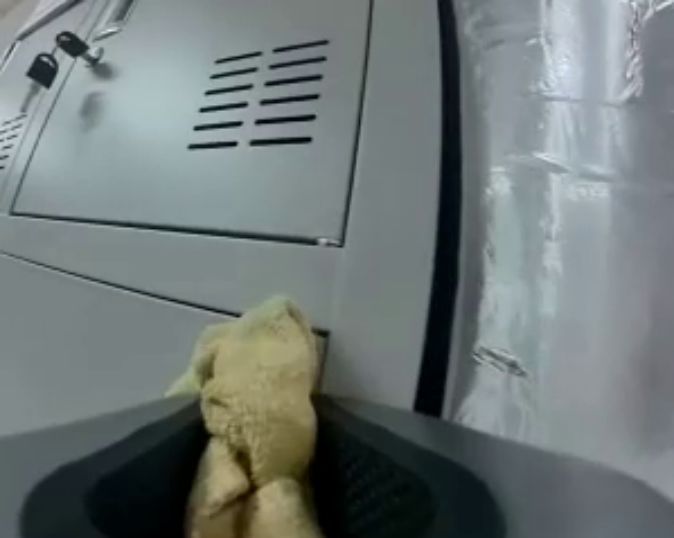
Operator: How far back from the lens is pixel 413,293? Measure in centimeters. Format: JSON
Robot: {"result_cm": 11.1}
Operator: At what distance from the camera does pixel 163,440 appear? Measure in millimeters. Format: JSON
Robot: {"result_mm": 70}
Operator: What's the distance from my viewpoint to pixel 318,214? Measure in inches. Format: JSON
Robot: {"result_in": 4.9}
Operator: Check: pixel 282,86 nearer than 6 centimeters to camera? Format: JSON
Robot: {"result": false}
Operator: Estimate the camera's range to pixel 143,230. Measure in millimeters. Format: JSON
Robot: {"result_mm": 143}
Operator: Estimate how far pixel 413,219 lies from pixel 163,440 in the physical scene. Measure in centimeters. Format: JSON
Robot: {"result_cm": 9.9}
